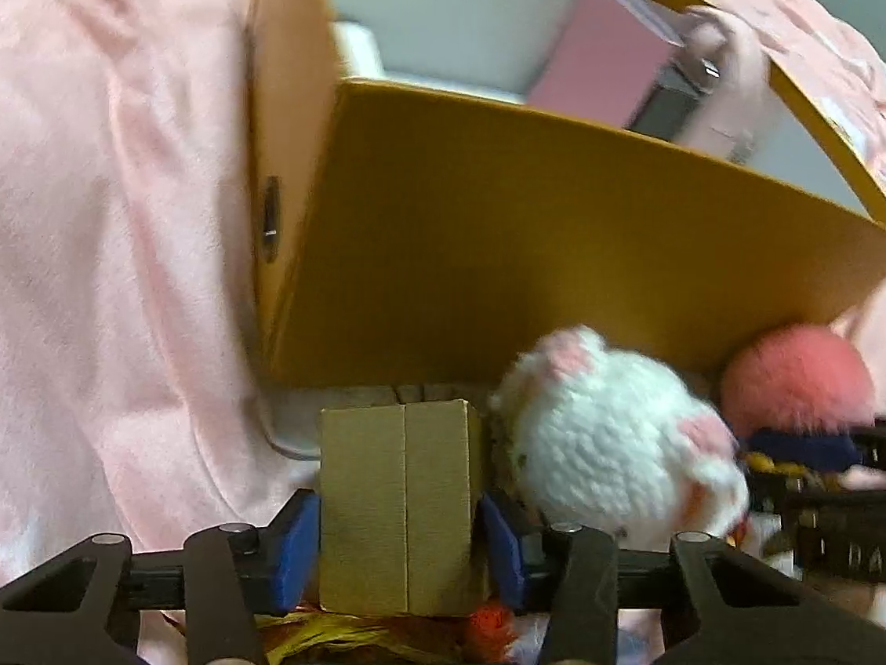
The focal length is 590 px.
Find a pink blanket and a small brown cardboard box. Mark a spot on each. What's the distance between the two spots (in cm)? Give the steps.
Pink blanket: at (16, 331), depth: about 12.3 cm
Small brown cardboard box: at (403, 472), depth: about 13.9 cm
Offset in the image plane: about 10.3 cm
Depth offset = 13.9 - 12.3 = 1.6 cm
Total distance = sqrt(offset in the image plane^2 + depth offset^2) = sqrt(10.3^2 + 1.6^2) = 10.4 cm
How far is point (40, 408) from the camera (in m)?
0.123
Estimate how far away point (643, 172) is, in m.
0.133
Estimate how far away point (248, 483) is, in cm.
18.3
